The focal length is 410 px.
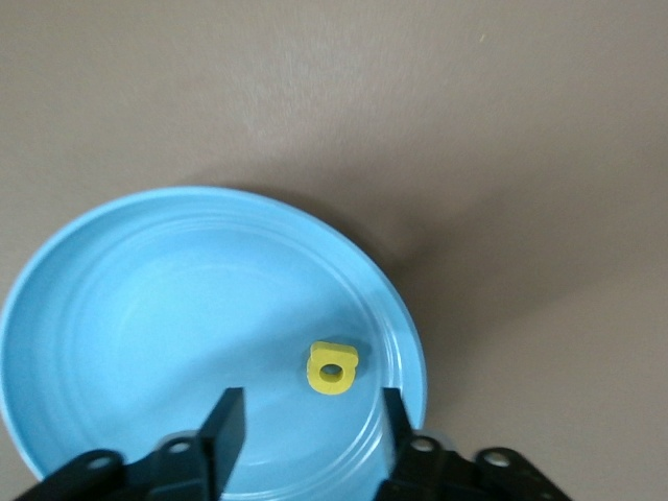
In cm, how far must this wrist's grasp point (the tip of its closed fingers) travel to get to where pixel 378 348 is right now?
4.4

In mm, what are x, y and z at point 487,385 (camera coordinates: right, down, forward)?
(80, 69, 214)

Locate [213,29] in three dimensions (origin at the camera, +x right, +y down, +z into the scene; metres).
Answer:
(-0.053, -0.096, 0.171)

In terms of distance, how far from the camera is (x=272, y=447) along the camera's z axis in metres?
0.214

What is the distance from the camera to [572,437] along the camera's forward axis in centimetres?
22.2

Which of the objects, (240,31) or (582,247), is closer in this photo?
(240,31)

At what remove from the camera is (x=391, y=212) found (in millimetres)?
190

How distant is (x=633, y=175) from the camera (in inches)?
7.39

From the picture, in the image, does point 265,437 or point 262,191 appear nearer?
point 262,191

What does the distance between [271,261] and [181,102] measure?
0.266 ft

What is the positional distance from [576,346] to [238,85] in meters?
0.210

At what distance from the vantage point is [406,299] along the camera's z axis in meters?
0.201

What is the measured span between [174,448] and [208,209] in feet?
0.319

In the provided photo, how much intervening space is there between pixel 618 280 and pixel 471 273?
0.075 m

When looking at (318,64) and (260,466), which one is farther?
(260,466)

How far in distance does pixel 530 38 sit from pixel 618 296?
0.132 m

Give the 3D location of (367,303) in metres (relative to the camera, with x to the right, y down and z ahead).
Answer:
(0.014, 0.022, 0.184)

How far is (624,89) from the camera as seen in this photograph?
17.8 centimetres

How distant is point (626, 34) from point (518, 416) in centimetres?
19.0

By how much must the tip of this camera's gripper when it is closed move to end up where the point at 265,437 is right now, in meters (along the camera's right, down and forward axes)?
(-0.027, 0.034, 0.048)

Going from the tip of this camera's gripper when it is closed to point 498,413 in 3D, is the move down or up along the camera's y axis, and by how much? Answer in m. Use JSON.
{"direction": "down", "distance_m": 0.024}

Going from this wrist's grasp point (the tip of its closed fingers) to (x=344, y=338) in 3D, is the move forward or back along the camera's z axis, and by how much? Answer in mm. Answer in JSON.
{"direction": "forward", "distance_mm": 33}

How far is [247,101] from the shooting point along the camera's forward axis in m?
0.178

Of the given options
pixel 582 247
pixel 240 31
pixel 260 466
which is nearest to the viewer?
pixel 240 31

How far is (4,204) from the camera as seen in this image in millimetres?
188

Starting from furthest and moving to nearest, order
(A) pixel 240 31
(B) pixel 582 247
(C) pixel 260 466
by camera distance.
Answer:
1. (C) pixel 260 466
2. (B) pixel 582 247
3. (A) pixel 240 31

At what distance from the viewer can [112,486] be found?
0.332ft
